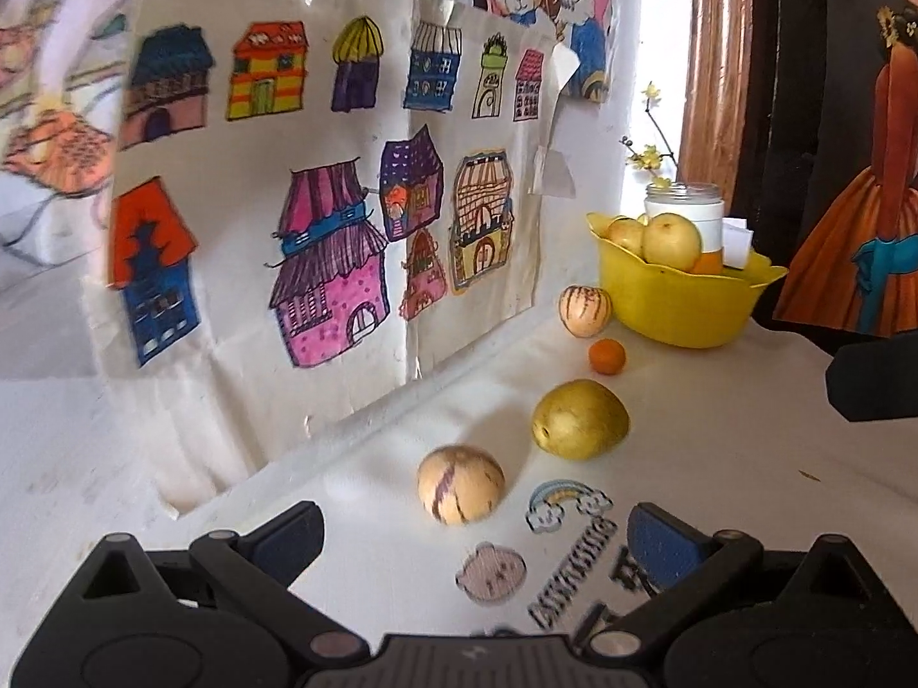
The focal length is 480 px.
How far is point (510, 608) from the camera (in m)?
0.23
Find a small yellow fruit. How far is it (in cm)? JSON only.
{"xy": [672, 242], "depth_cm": 36.7}
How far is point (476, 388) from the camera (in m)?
0.39
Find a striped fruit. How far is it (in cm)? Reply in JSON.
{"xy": [584, 309], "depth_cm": 45.0}
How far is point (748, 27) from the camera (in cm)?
36.3
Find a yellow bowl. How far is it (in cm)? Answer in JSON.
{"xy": [669, 306], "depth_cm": 41.4}
